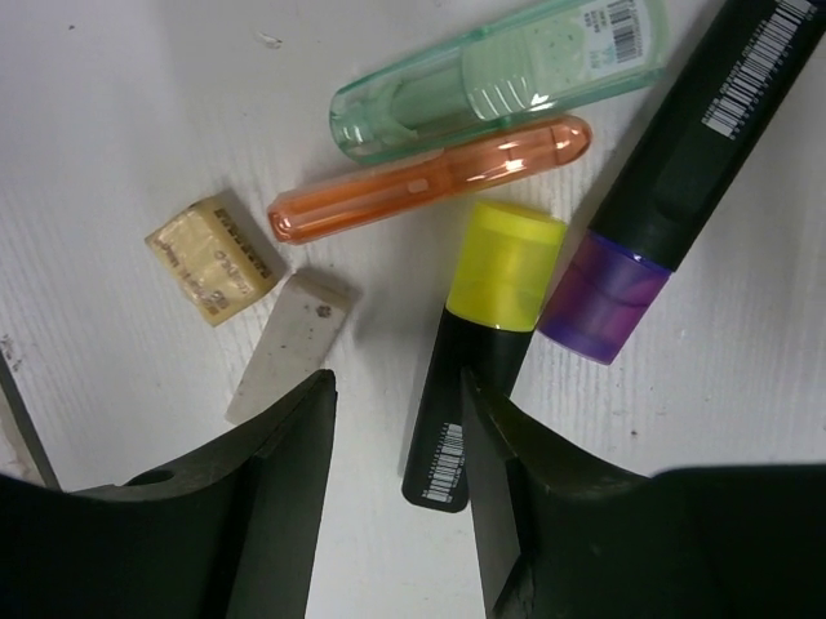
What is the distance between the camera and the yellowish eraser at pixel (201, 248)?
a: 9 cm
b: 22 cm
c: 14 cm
c: 14 cm
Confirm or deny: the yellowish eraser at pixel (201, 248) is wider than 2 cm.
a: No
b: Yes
b: Yes
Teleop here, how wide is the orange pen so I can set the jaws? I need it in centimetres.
1 cm
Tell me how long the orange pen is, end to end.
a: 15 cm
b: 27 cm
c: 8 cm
c: 8 cm
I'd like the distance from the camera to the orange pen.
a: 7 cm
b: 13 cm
b: 13 cm
